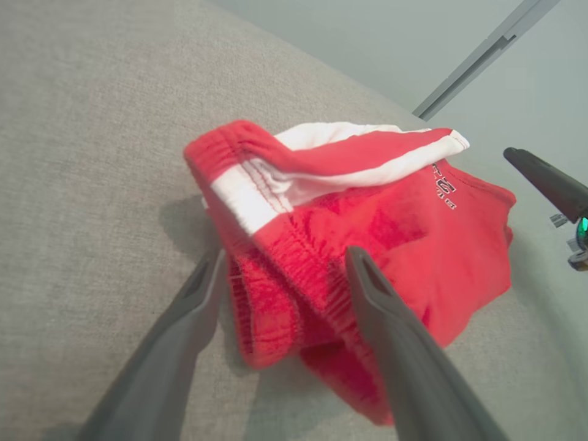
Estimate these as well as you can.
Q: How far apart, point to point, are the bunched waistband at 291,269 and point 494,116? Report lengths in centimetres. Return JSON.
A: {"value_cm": 95}
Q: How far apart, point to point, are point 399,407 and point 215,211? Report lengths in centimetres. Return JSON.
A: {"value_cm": 8}
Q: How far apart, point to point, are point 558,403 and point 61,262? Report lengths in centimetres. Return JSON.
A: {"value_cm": 37}
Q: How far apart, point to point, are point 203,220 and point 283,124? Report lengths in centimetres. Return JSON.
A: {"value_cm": 10}
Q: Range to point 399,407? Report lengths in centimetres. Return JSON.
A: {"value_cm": 6}
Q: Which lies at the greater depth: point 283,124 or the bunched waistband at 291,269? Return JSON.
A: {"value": "point 283,124"}
